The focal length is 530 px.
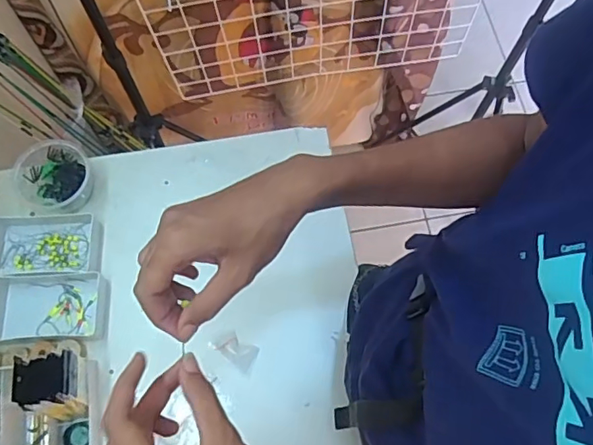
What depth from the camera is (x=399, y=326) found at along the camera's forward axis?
48.3 cm

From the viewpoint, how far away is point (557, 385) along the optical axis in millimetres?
279

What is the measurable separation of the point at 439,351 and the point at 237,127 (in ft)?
3.640

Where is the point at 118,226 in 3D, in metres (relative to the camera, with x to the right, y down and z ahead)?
(-0.251, 0.005, 0.750)

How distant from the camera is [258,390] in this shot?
0.674 m

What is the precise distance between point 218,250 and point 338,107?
1067 millimetres

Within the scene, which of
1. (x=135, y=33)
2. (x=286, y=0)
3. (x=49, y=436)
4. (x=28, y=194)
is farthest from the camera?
(x=135, y=33)

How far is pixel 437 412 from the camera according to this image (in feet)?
1.308

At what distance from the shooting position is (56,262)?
0.730m

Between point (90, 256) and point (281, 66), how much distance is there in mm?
573

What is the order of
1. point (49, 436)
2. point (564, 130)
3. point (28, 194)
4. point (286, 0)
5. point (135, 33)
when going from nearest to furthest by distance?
point (564, 130) < point (49, 436) < point (28, 194) < point (286, 0) < point (135, 33)

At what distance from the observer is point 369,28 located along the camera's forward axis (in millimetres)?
1027

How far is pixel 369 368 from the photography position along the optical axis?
19.46 inches

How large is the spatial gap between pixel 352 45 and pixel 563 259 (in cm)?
88.2

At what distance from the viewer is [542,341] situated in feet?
0.971

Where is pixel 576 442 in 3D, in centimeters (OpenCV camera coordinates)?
(13.8, 10.8, 26.1)

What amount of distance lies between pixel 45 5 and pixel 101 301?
1.819 feet

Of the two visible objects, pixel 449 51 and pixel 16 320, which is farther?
pixel 449 51

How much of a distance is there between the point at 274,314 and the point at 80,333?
0.830 feet

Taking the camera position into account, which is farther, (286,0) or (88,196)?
(286,0)

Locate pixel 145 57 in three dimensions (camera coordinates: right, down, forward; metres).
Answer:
(-0.324, -0.355, 1.133)

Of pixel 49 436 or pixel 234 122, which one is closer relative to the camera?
pixel 49 436

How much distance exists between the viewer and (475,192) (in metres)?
0.417
